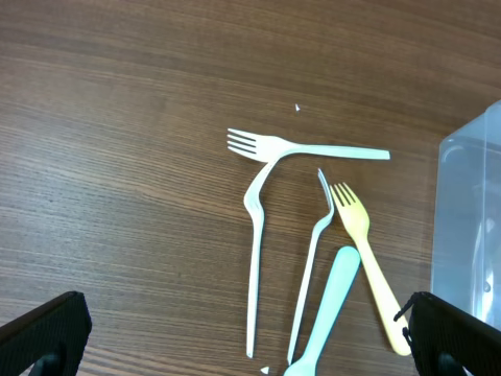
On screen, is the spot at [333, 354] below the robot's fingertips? Yes.
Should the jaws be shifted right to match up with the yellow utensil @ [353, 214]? Yes.
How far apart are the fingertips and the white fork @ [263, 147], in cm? Around 24.1 centimetres.
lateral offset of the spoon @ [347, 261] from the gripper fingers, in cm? 8.6 centimetres right.
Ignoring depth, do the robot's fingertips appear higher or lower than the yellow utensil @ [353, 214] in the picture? Lower.
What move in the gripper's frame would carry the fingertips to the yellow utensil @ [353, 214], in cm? 9.5 centimetres right, then 8.8 centimetres down, then 20.2 centimetres forward.
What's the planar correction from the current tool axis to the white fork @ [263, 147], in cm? 1.1 centimetres right, then 3.6 centimetres down.
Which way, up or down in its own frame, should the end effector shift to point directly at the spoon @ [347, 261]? Down.
